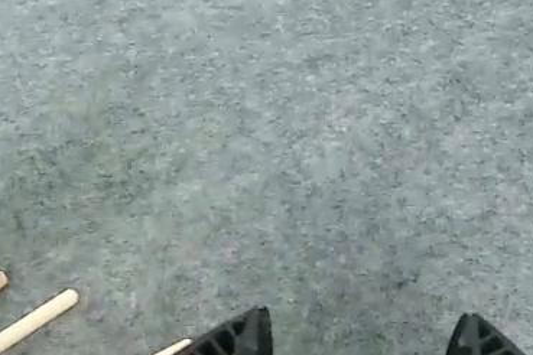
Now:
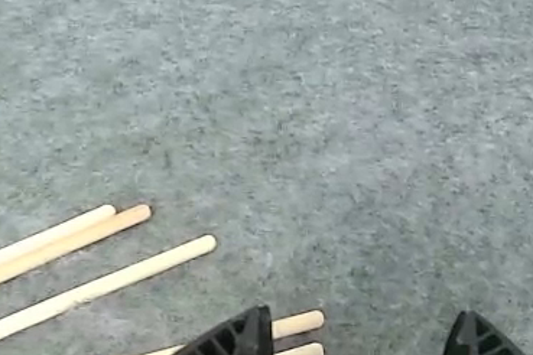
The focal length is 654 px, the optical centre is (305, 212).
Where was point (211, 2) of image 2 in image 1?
[44, 55]
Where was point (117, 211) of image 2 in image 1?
out of view
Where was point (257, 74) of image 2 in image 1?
[100, 118]
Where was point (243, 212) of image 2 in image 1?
[102, 258]
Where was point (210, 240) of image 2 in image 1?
[72, 293]
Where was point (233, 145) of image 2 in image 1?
[84, 193]
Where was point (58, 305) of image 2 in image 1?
out of view
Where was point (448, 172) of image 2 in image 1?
[298, 177]
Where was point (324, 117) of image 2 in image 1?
[172, 148]
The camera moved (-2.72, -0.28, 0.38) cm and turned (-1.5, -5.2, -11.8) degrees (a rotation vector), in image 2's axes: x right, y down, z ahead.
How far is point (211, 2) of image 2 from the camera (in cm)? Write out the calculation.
Match in image 1: (44, 55)
Lens distortion: small
With the camera's turn undone = (44, 55) rotated by (1.5, 5.2, 11.8) degrees = (147, -1)
Disparity in x = 147 - 211 = -64 px
Pixels from centre = 147 - 305 = -158 px
Depth = (focal length * move right - pixels from centre * move ahead) / disparity = (654 * (-2.72) - (-158) * 0.38) / (-64) = (-1778.88 - (-60.04)) / (-64) = -1718.84 / (-64) = 26.9 cm
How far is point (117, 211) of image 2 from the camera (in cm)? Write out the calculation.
Match in image 1: out of view, so can't triangulate
Estimated depth ≈ 21.5 cm
